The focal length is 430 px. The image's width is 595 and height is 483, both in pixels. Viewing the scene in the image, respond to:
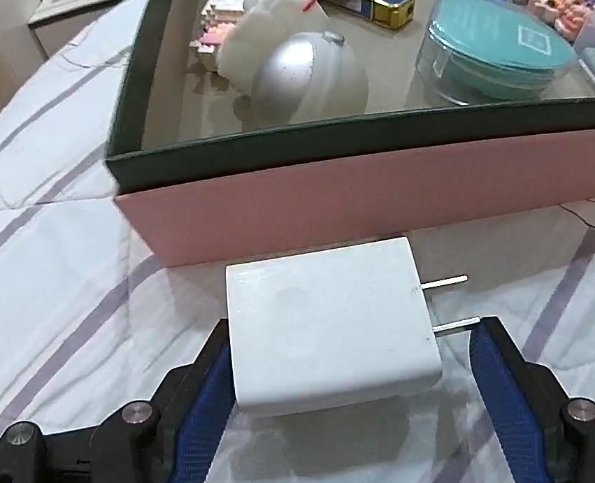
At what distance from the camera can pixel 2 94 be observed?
851 millimetres

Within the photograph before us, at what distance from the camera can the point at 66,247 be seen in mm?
163

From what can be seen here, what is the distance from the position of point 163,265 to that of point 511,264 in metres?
0.127

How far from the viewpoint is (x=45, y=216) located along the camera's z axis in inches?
6.76

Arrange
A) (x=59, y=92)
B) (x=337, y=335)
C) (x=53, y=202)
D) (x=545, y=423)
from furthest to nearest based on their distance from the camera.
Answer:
(x=59, y=92)
(x=53, y=202)
(x=337, y=335)
(x=545, y=423)

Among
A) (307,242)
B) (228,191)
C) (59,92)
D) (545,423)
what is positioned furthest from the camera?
(59,92)

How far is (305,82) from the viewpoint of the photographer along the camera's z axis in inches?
5.36

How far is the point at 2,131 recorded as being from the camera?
20.5 cm

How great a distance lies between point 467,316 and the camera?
0.137 meters

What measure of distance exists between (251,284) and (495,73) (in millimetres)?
125

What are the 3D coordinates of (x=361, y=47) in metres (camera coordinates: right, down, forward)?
(0.031, -0.098, 0.202)

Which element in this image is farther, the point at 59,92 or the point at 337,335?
the point at 59,92

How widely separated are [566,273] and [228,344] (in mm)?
123

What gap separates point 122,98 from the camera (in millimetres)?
122

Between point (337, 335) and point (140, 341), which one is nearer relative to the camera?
point (337, 335)

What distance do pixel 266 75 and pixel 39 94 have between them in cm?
16.8

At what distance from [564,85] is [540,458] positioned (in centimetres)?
19.3

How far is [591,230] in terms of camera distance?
146 mm

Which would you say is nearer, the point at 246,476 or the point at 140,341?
the point at 246,476

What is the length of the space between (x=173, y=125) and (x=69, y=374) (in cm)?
10.6

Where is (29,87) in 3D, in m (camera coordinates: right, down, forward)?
(-0.175, -0.093, 0.224)

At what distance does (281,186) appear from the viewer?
123 mm

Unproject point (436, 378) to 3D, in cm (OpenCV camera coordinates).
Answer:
(3.2, 3.3, 9.6)
